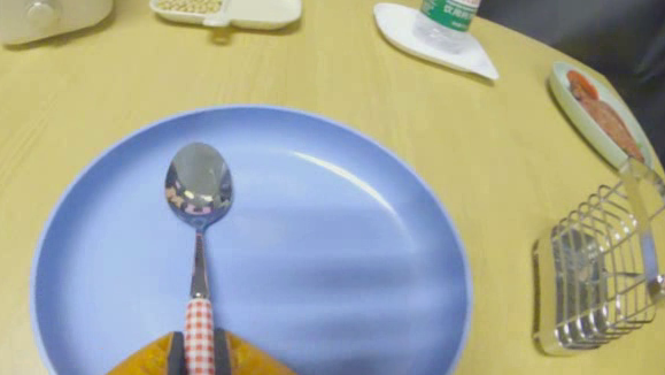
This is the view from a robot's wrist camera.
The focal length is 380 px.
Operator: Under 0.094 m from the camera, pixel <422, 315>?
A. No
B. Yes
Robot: A.
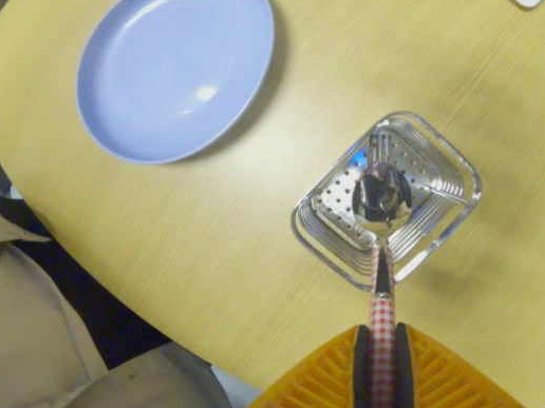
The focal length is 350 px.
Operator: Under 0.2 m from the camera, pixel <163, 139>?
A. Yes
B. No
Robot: B.
